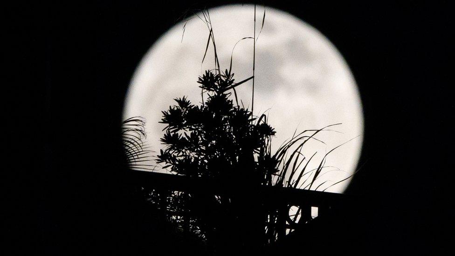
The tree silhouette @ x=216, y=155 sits 9 feet from the camera.
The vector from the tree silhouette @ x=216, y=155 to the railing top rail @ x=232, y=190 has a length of 1 foot.
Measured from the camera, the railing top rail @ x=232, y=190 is 8 feet away.
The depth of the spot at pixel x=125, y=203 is 9 feet.
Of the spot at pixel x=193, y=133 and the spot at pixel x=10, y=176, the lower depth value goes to the spot at pixel x=193, y=133.
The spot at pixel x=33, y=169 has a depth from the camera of 11 feet.
